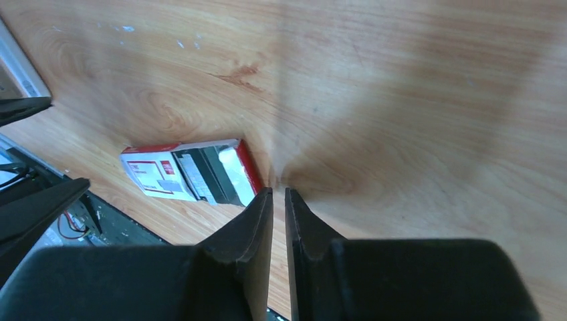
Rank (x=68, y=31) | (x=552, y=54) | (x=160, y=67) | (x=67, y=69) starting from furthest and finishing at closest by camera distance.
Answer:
(x=67, y=69)
(x=68, y=31)
(x=160, y=67)
(x=552, y=54)

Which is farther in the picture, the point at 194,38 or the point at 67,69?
the point at 67,69

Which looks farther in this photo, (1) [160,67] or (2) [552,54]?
(1) [160,67]

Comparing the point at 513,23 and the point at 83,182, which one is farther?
the point at 83,182

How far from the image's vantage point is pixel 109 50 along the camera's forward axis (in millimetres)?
169

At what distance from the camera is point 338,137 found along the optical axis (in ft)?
0.382

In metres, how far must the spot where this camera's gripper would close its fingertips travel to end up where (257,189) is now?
0.008

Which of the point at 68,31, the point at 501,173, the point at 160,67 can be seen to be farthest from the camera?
the point at 68,31

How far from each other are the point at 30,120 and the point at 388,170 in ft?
1.296

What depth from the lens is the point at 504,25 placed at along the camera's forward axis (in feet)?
0.236

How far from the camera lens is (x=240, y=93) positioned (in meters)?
0.132

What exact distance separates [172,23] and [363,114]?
96 mm

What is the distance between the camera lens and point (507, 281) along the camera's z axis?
30 mm

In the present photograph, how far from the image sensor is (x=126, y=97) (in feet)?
0.613

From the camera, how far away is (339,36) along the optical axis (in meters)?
0.095

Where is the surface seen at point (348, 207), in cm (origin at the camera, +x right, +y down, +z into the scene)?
(3.2, 2.3, 13.5)

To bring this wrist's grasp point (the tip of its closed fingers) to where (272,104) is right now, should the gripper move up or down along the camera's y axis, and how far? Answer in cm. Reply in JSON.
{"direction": "up", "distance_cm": 4.2}

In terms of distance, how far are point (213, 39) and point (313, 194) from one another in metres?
0.085

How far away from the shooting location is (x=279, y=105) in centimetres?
12.4

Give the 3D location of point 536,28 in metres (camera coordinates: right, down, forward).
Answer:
(0.062, -0.032, 0.069)

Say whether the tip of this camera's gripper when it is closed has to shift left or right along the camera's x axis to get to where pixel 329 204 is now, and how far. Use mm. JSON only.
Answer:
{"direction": "right", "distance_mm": 30}

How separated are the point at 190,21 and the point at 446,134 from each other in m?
0.112

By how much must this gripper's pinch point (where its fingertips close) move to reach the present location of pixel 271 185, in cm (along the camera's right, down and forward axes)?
(0.1, -0.4, 0.6)

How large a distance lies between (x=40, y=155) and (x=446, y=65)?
477 millimetres

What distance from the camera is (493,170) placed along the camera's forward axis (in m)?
0.092

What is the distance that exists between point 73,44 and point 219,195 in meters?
0.142

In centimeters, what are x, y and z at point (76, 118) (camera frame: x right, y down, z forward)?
(-18.0, -3.5, 25.0)
